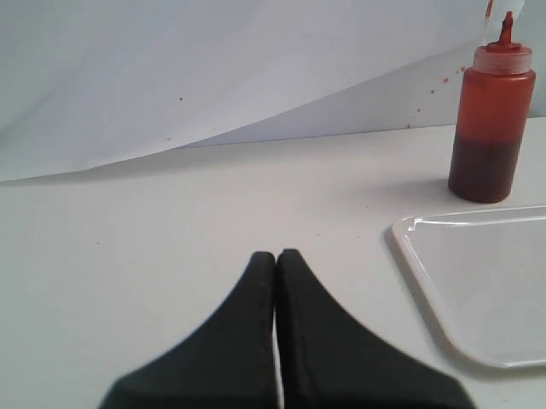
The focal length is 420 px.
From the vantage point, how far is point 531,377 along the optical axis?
0.294 metres

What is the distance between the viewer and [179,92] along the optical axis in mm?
590

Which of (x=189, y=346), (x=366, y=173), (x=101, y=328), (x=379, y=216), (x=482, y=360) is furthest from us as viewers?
(x=366, y=173)

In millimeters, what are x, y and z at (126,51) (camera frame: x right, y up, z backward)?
(-192, 178, -561)

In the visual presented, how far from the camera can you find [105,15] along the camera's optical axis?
53.9 centimetres

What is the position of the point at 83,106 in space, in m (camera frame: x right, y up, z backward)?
(-0.263, 0.111, -0.592)

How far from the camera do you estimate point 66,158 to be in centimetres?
62.9

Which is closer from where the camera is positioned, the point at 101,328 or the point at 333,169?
the point at 101,328

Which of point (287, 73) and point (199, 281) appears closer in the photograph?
point (199, 281)

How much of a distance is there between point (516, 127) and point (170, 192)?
1.383ft

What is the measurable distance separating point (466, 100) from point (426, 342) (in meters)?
0.271

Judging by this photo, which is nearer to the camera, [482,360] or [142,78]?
[482,360]

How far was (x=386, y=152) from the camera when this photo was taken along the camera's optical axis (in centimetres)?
63.0

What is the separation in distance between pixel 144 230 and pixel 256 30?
295 millimetres

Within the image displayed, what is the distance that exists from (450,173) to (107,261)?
0.413m

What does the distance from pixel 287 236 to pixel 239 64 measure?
257 millimetres

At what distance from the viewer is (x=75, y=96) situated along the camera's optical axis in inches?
23.03

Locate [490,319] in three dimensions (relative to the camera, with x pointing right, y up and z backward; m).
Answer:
(0.176, -0.108, -0.340)

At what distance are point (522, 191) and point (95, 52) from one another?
1.854 ft

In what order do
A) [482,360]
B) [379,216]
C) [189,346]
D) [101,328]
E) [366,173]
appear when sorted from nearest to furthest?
[189,346] < [482,360] < [101,328] < [379,216] < [366,173]

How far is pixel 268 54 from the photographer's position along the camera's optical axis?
0.571m

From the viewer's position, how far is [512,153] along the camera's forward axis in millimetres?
465

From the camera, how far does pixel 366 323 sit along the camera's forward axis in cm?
34.7
